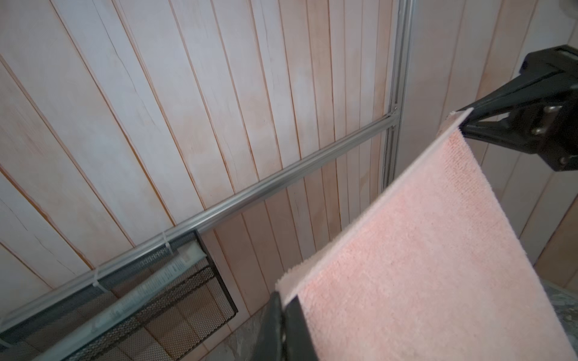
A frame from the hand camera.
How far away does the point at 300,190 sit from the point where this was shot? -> 603 mm
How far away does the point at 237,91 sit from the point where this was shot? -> 414 mm
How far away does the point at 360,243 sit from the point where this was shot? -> 125 mm
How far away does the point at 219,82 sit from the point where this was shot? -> 388 mm
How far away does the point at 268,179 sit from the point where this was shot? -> 506 mm
